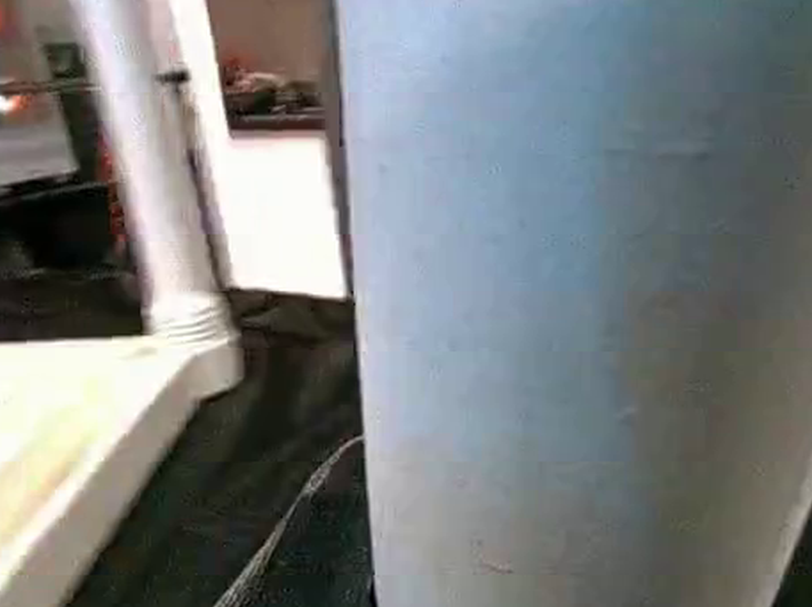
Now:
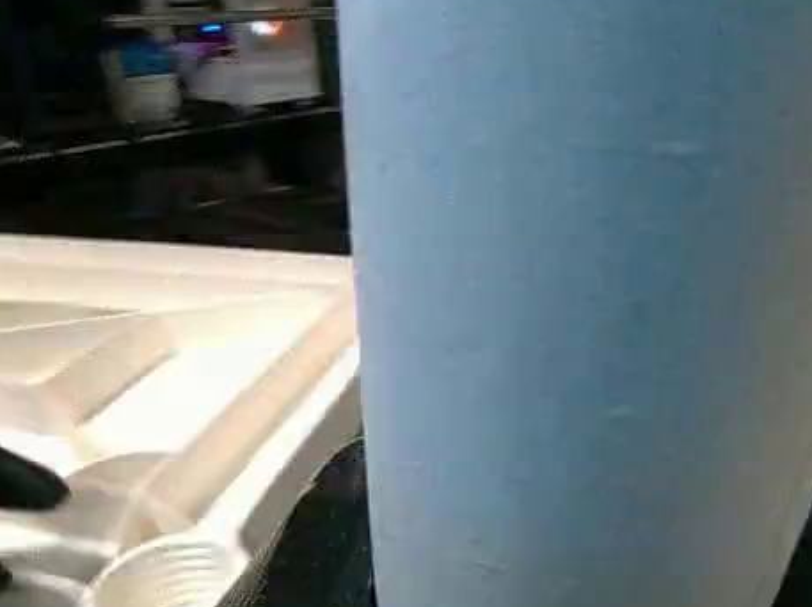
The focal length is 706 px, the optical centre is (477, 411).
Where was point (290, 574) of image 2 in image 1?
on the gripper
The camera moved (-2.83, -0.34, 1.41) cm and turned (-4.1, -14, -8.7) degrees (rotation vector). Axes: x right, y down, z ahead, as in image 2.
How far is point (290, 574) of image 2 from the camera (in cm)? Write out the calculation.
Match in image 1: it moves with the camera, so can't triangulate
Depth by eye ≈ 6.9 cm
